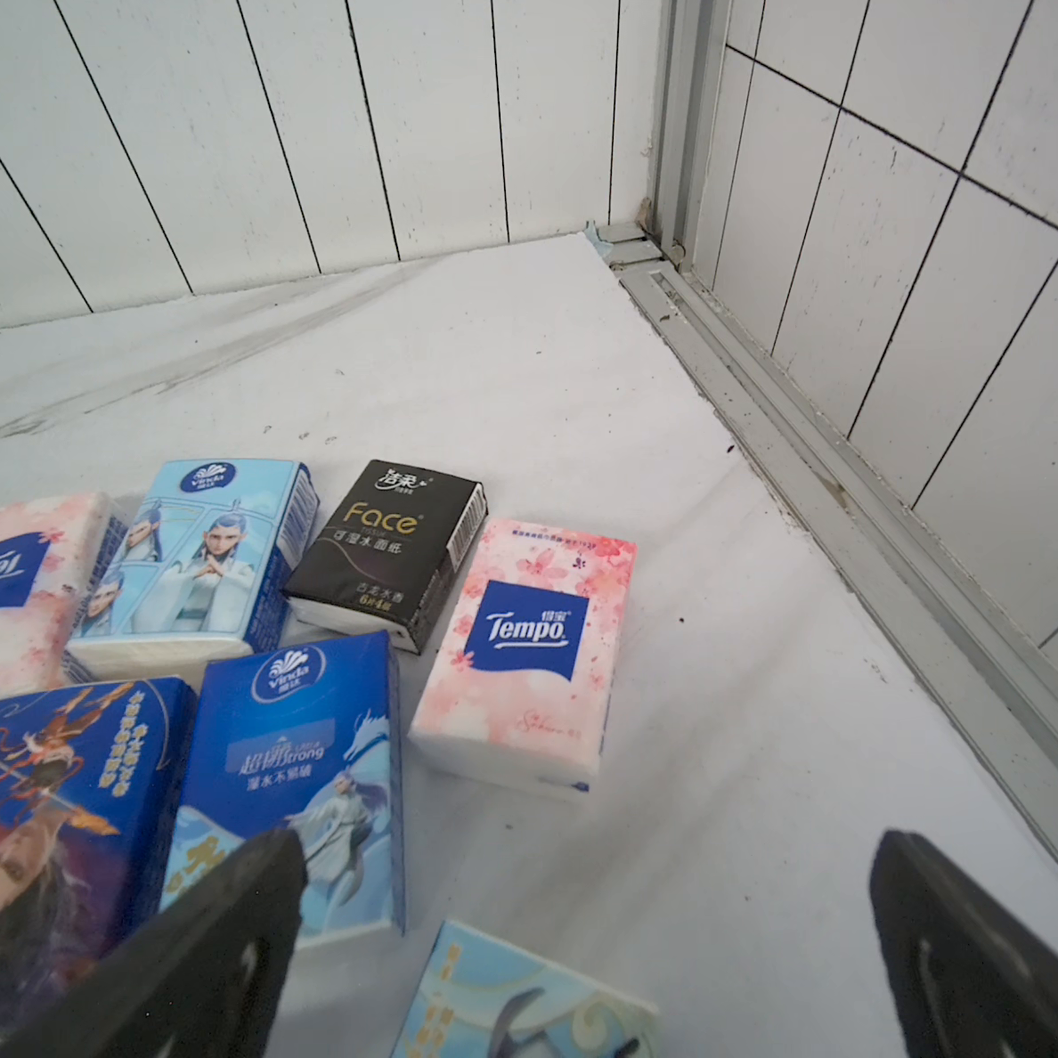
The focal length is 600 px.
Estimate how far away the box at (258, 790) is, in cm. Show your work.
Actual span ≈ 5.2 cm
Endpoints: (183, 793), (399, 787)
Apparent span = √((399 − 183)² + (793 − 787)²) = 216 px
Depth = focal length × actual span / apparent span = 600 × 5.2 / 216 = 14.4 cm
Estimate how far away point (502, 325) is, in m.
0.34
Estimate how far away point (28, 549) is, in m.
0.19
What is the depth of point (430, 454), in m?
0.26
